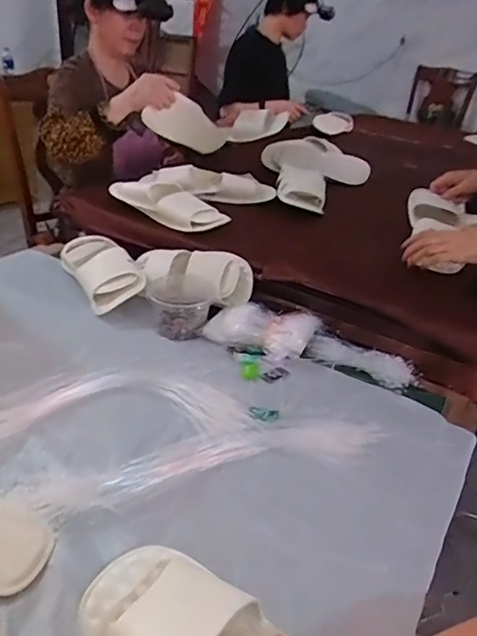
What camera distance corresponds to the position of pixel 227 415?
2.375 ft

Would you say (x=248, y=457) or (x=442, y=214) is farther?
(x=442, y=214)

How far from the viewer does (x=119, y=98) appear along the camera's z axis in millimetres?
1194

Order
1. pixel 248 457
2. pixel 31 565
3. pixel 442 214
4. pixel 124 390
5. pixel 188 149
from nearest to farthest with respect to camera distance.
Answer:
pixel 31 565 → pixel 248 457 → pixel 124 390 → pixel 442 214 → pixel 188 149

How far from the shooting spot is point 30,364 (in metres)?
0.81

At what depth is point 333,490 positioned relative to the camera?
64.3 centimetres

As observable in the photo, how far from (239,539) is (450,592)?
96.3 cm

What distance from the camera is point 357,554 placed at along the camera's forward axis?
0.58 meters

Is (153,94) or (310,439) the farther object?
(153,94)

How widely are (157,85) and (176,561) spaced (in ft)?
3.36

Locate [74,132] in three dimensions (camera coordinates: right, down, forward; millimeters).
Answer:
(-392, -445, 1231)

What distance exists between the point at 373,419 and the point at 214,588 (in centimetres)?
35.0

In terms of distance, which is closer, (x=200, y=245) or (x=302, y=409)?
(x=302, y=409)

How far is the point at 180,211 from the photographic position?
3.437 feet

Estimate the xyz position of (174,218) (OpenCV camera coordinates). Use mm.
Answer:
(-131, -205, 1060)

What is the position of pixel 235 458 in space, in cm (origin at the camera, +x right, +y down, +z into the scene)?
(-0.4, 17.9, 66.2)

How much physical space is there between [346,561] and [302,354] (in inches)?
14.20

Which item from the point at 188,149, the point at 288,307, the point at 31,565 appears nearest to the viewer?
the point at 31,565

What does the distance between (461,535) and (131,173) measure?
4.642ft

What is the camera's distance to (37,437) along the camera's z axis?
2.231ft

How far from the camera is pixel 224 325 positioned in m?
0.89

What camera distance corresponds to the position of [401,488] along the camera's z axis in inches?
25.58

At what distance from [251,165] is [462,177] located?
0.59m
